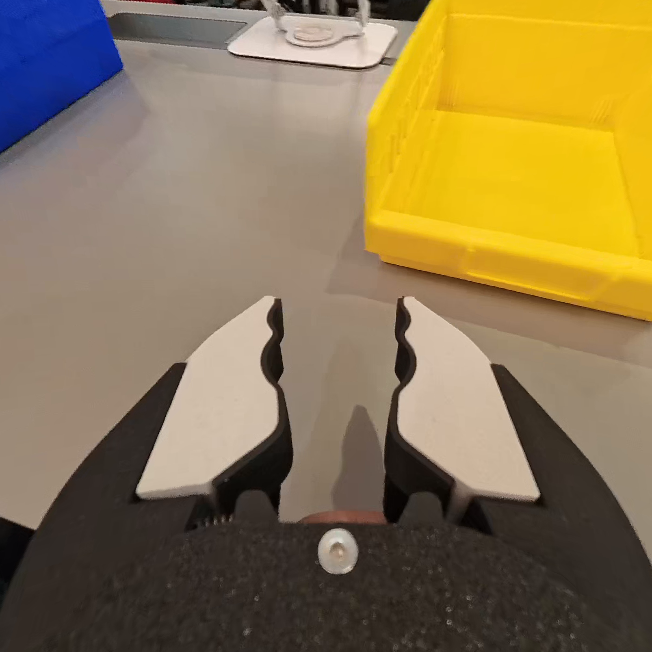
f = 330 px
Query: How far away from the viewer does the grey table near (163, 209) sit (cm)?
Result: About 29.6 centimeters.
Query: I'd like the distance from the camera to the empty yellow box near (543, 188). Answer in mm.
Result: About 283 millimeters.
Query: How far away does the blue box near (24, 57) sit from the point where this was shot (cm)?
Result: About 35.2 centimeters.
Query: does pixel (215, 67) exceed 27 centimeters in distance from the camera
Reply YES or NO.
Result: YES.
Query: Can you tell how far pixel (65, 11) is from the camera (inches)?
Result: About 14.8 inches.
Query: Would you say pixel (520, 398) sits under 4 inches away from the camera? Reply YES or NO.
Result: YES.
